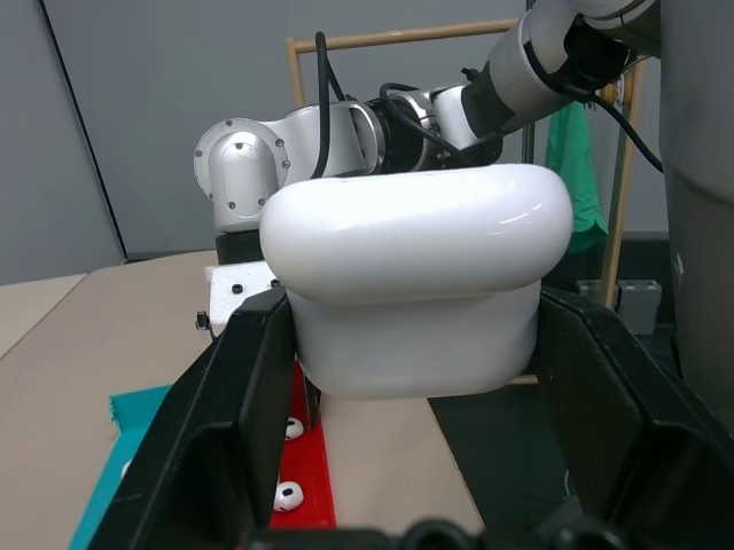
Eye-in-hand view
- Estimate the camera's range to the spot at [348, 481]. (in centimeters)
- about 26 cm
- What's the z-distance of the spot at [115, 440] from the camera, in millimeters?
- about 314 mm
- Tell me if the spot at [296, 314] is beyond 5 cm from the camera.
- yes
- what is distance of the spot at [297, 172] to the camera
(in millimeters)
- about 287 mm
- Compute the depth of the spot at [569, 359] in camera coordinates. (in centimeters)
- about 8 cm
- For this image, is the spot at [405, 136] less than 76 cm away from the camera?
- yes
